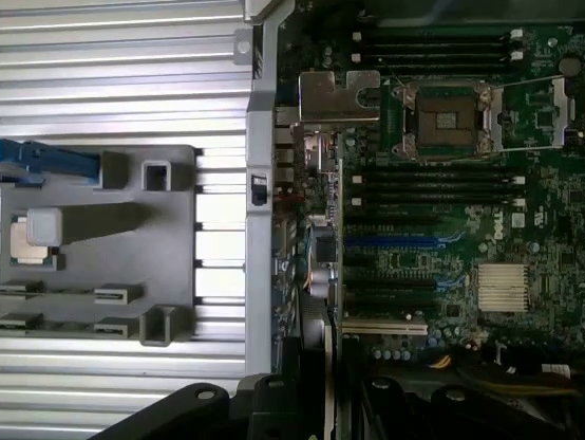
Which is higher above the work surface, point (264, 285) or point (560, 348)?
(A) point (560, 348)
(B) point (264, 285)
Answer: B
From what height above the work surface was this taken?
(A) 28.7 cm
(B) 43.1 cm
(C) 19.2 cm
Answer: B
